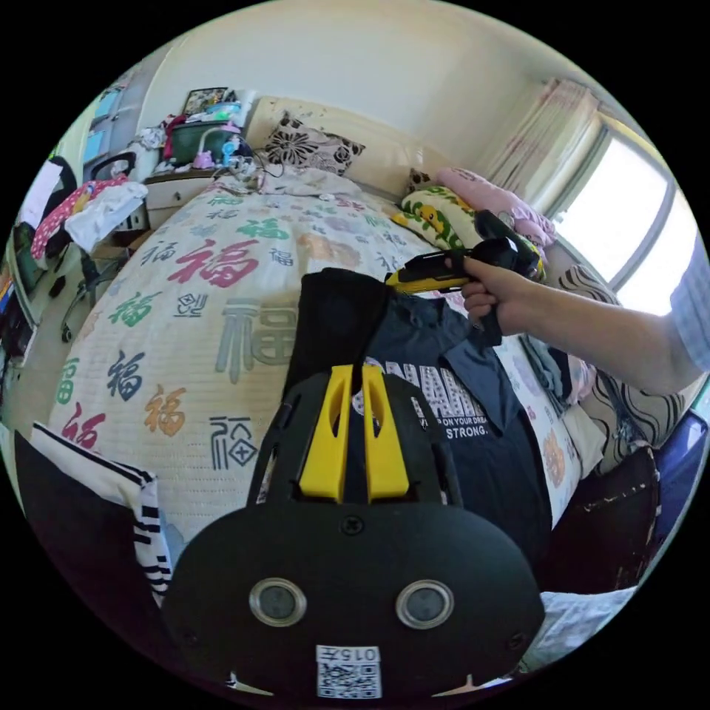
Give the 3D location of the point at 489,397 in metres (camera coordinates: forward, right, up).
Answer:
(0.561, 0.401, -0.108)

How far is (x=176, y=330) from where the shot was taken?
0.338m

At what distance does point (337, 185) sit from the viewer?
1.245 meters

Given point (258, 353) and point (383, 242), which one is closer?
point (258, 353)

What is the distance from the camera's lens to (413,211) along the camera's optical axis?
141.7cm

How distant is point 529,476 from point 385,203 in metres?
2.216

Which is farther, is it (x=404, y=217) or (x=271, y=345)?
(x=404, y=217)

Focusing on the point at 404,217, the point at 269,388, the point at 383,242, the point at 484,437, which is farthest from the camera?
the point at 404,217

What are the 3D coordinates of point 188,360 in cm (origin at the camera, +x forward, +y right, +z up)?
(31.9, -32.8, 0.3)

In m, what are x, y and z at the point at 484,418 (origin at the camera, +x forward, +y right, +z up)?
(0.510, 0.354, -0.159)

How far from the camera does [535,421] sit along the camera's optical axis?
24.73 inches

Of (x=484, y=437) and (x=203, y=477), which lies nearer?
(x=203, y=477)

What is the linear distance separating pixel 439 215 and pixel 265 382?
5.442 ft

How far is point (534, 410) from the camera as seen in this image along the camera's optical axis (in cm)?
66.8

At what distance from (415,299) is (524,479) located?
2.225ft

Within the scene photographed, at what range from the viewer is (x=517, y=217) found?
38.86 inches

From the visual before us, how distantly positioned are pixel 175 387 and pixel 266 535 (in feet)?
1.269

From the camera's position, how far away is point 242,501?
24.2 cm

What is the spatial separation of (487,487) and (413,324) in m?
0.490

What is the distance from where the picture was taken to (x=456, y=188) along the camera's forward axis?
130.2 centimetres

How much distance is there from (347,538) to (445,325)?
2.358ft

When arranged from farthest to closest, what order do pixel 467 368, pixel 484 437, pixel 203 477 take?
pixel 467 368
pixel 484 437
pixel 203 477

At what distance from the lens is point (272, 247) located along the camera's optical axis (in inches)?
24.24
